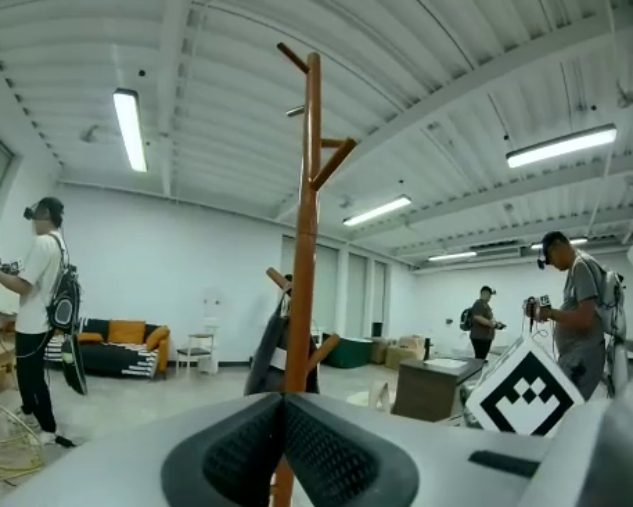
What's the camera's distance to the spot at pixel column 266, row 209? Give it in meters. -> about 6.00 m
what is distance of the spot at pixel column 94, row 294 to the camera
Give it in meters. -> about 3.23 m
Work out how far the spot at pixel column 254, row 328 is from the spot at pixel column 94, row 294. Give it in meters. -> about 4.24 m
